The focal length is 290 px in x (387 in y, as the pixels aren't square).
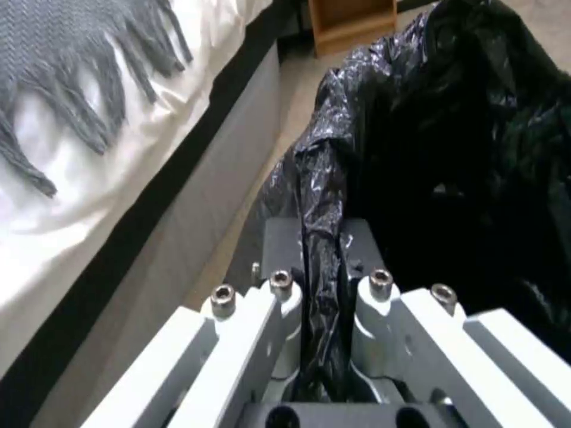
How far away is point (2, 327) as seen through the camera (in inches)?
10.52

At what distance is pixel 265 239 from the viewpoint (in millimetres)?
117

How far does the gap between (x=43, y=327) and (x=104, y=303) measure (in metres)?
0.100

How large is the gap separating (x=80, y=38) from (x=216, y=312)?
0.397 m

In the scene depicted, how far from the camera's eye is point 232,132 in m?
0.777

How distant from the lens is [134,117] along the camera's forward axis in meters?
0.414

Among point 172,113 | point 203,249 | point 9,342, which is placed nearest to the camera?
point 9,342

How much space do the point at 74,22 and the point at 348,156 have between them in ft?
1.293

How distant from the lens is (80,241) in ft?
1.127

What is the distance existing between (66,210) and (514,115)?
0.411 metres

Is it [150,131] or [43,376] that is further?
[150,131]

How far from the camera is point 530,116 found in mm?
147

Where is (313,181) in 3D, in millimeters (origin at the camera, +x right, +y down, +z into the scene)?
(12, -10, 127)

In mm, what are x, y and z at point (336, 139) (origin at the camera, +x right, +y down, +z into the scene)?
(23, -25, 132)

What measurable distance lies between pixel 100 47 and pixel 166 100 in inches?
4.74

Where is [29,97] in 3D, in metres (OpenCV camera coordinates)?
(-0.271, -0.091, 0.303)

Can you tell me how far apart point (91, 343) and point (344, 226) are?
1.529ft

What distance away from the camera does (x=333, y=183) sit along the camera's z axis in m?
0.127

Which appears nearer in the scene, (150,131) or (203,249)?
(150,131)

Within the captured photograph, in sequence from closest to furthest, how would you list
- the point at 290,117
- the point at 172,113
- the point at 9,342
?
the point at 9,342 → the point at 172,113 → the point at 290,117

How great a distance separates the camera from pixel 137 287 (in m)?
0.523

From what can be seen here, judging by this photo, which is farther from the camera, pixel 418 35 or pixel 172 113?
pixel 172 113

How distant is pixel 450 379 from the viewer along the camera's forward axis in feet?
0.224
